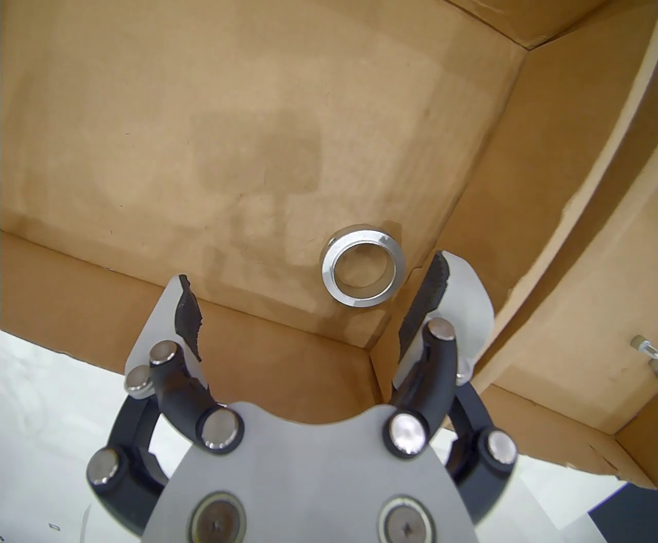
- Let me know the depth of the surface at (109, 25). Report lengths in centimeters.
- About 11.2 cm.
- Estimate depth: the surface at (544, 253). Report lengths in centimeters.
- It's 8.5 cm away.
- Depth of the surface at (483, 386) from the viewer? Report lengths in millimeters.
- The depth is 108 mm.
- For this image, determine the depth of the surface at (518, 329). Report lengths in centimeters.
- The camera is 9.7 cm from the surface at (518, 329).
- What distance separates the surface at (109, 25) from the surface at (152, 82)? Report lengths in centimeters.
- About 3.5 cm.
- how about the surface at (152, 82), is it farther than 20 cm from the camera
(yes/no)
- No.
